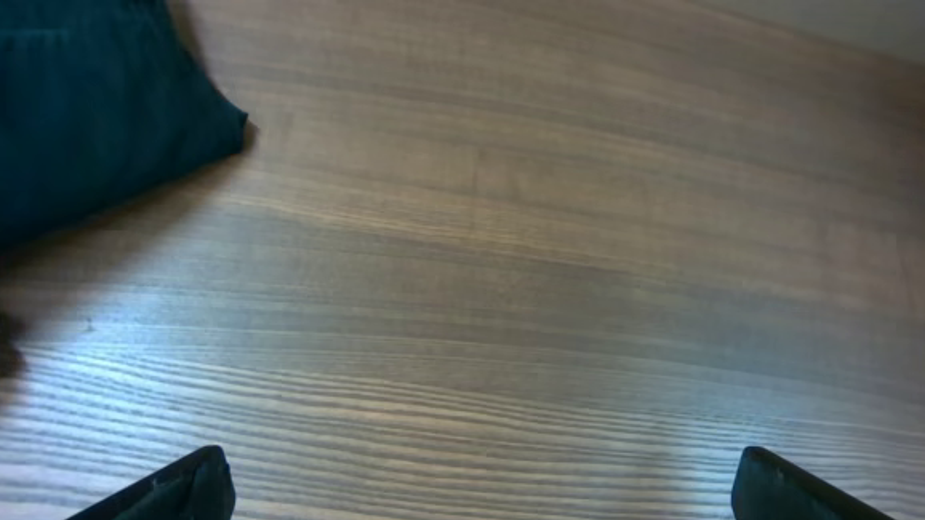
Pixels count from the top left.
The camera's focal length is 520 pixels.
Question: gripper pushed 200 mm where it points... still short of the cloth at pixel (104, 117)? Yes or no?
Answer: yes

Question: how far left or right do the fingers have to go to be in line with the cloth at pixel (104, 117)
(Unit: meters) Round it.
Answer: left: 0.25 m

